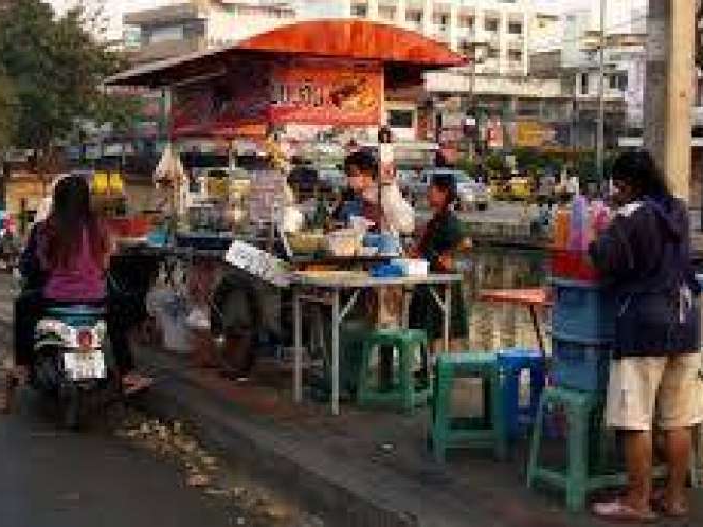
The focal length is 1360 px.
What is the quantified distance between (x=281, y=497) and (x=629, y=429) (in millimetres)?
2076

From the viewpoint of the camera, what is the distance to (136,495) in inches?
287

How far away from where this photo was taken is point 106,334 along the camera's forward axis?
9.18 meters

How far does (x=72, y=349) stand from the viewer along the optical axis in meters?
8.84

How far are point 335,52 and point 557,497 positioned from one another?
4.43 meters

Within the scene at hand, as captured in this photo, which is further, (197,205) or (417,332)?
(197,205)

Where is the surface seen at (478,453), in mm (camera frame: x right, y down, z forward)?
(696, 1046, 7524)

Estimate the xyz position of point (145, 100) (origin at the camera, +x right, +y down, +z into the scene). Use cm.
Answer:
(-765, -608, 5060)

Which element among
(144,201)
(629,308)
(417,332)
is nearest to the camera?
(629,308)

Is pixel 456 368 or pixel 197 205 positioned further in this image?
pixel 197 205

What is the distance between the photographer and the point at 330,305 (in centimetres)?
875

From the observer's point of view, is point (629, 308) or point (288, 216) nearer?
point (629, 308)

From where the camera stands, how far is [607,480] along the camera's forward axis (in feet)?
21.1

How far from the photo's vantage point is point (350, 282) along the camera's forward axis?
838cm

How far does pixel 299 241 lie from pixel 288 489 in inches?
93.4

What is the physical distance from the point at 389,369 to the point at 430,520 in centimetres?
311

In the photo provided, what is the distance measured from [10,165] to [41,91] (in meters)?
19.2

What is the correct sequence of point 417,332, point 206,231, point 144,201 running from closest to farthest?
point 417,332
point 206,231
point 144,201

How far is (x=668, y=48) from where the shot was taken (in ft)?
23.2

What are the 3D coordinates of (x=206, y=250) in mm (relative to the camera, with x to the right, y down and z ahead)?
(-1108, -101, 10444)

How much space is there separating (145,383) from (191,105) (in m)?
3.04

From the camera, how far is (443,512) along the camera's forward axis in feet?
20.3

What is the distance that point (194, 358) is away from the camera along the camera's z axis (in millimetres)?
11043
